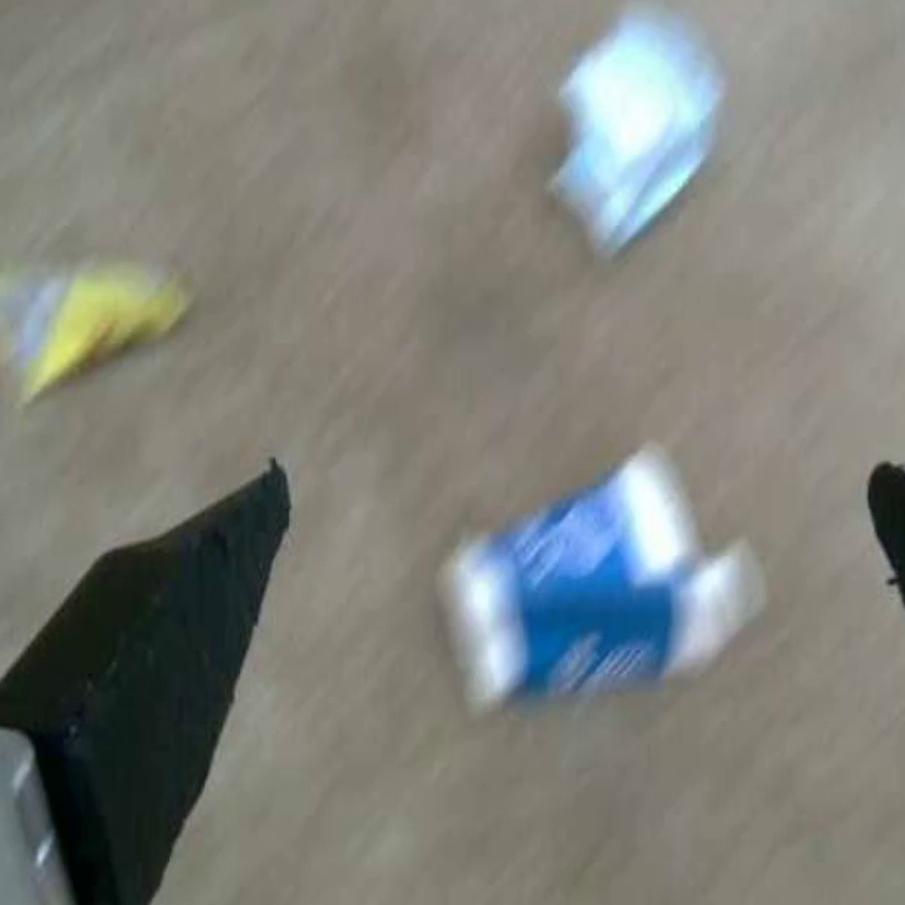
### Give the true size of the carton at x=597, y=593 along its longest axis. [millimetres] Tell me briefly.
The length of the carton at x=597, y=593 is about 129 millimetres.

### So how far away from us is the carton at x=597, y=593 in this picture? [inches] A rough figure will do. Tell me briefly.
The distance from the camera to the carton at x=597, y=593 is 13 inches.

